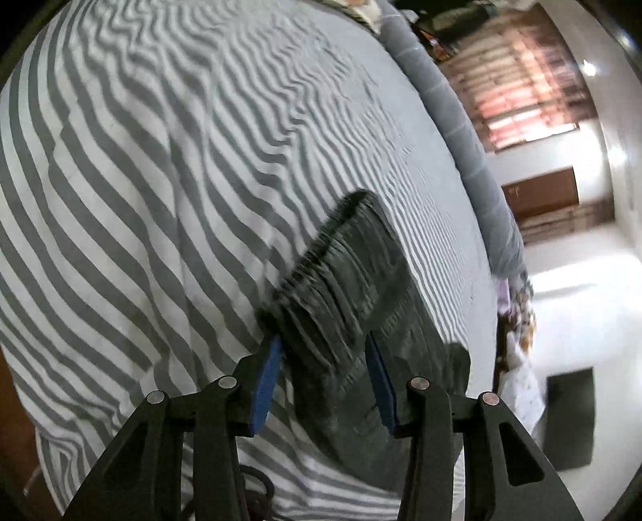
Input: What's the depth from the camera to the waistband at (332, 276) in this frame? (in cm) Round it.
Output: 13 cm.
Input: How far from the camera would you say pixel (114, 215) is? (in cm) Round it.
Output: 7 cm.
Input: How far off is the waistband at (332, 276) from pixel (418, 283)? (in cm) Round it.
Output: 17 cm.
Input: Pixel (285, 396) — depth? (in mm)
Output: 115 mm.
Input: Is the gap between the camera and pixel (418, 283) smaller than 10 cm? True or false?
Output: False.
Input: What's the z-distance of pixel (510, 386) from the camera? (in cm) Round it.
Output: 123 cm.
